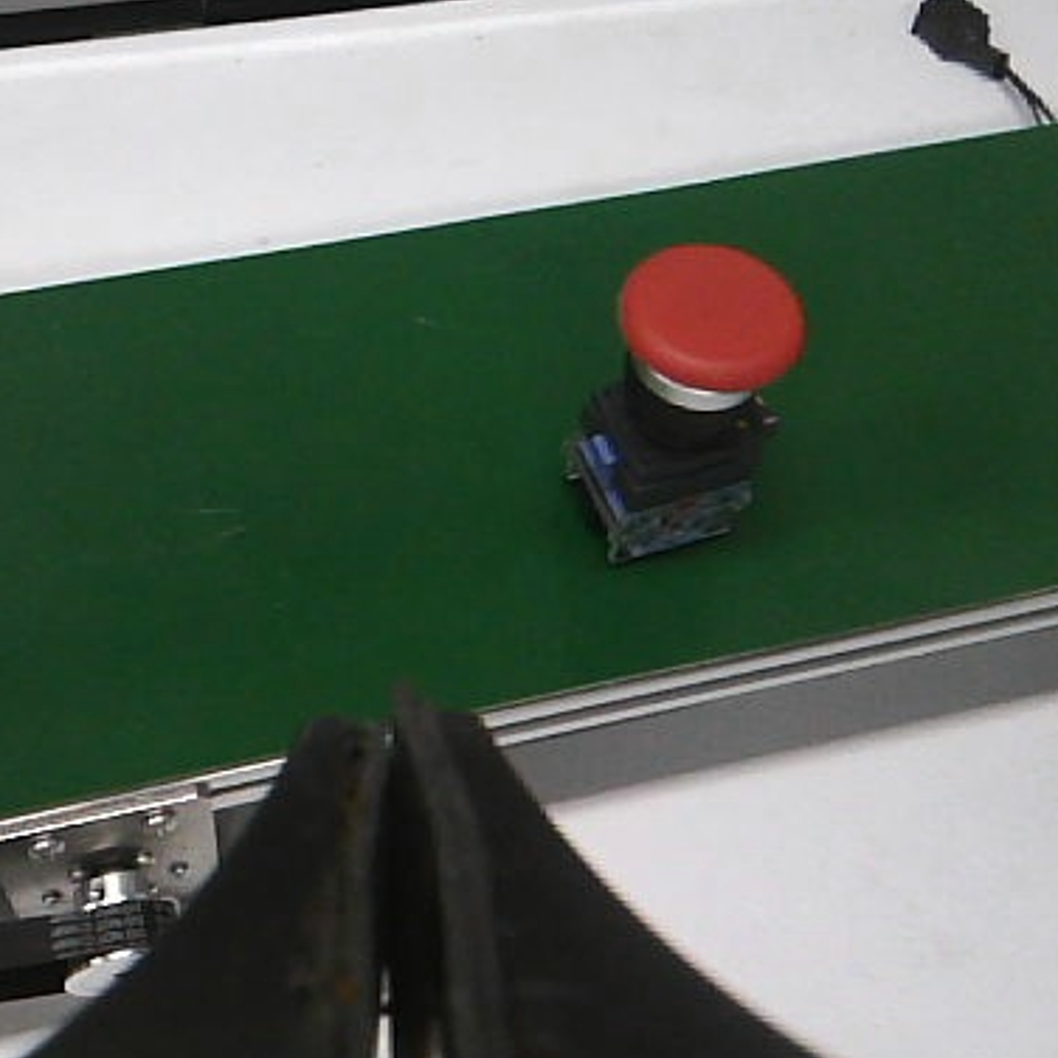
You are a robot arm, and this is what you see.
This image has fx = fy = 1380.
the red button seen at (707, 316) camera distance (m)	0.28
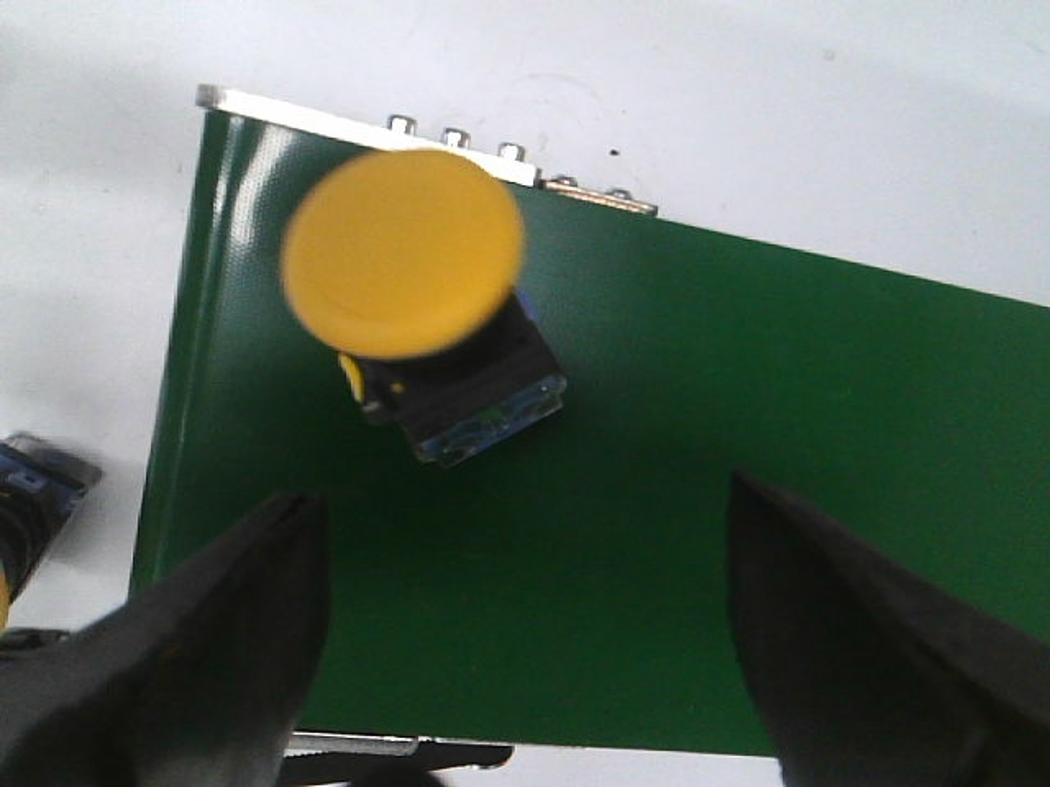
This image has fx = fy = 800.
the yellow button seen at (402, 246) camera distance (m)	0.12
